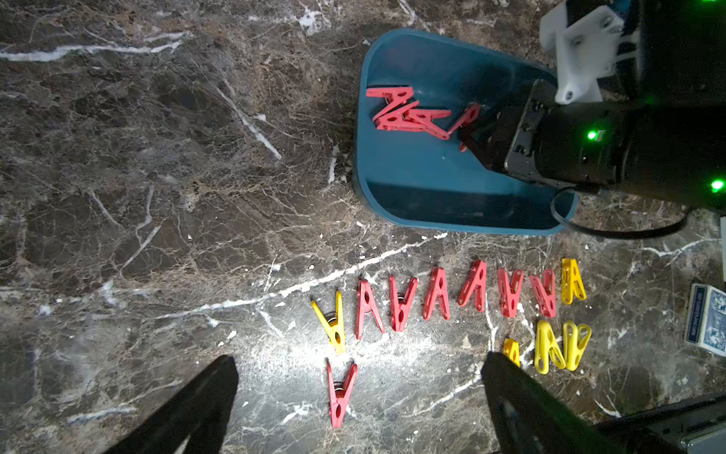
What's the sideways correction so the jaws line up with the red clothespin at (475, 284)?
Answer:
Right: 13.7cm
Should the end effector go left or right so it's aligned with the red peg at (437, 284)?
Answer:
Right
Relative to the TCP, is the yellow clothespin at (573, 287) off to the right? True or false?
Answer:
True
